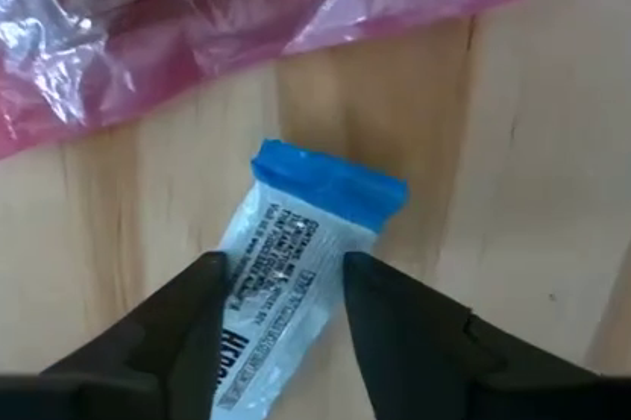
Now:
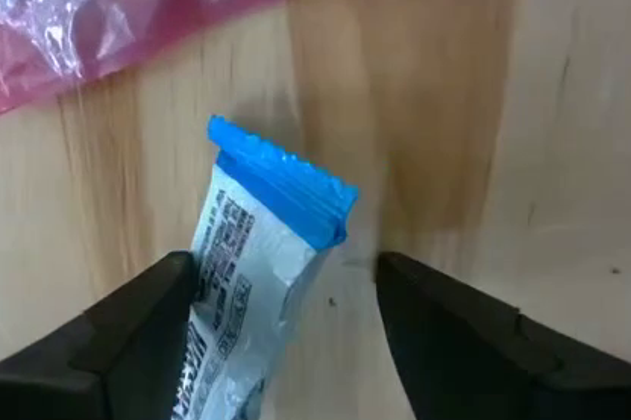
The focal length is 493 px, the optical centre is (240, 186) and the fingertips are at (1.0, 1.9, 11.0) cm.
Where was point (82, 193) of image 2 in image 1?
[80, 225]
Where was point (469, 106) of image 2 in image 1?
[432, 155]
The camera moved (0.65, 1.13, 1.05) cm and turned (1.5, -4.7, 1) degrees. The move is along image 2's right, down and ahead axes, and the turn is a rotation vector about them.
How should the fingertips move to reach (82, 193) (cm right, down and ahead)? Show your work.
In image 1: (80, 225)
Lens distortion: small
Corrected for the turn = (80, 225) rotated by (-1.5, 4.7, -1) degrees = (124, 239)
Disparity in y = 239 - 193 = 46 px
Pixels from centre = 239 - 186 = 53 px
Depth = (focal length × move down - pixels from centre × move ahead) / disparity = (493 × 1.13 - 53 × 1.05) / 46 = (557.09 - 55.65) / 46 = 501.44 / 46 = 10.9 cm
Right of the camera = (x - centre x) × depth / focal length = (82 - 240) × 10.9 / 493 = -3.5 cm
Down from the camera = (y - centre y) × depth / focal length = (193 - 186) × 10.9 / 493 = 0.2 cm
From the fingertips = (right, down, depth) - fingertips = (-3.5, 0.2, 10.9) - (1.0, 1.9, 11.0) = (-4.5, -1.7, -0.1) cm
Between the fingers? maybe
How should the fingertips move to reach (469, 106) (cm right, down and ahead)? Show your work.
In image 1: (432, 155)
Lens distortion: small
Corrected for the turn = (432, 155) rotated by (-1.5, 4.7, -1) degrees = (479, 163)
Disparity in y = 163 - 106 = 57 px
Pixels from centre = 163 - 186 = -23 px
Depth = (focal length × move down - pixels from centre × move ahead) / disparity = (493 × 1.13 - (-23) × 1.05) / 57 = (557.09 - (-24.15)) / 57 = 581.24 / 57 = 10.2 cm
Right of the camera = (x - centre x) × depth / focal length = (469 - 240) × 10.2 / 493 = 4.7 cm
Down from the camera = (y - centre y) × depth / focal length = (106 - 186) × 10.2 / 493 = -1.7 cm
From the fingertips = (right, down, depth) - fingertips = (4.7, -1.7, 10.2) - (1.0, 1.9, 11.0) = (3.7, -3.6, -0.8) cm
Between the fingers? no
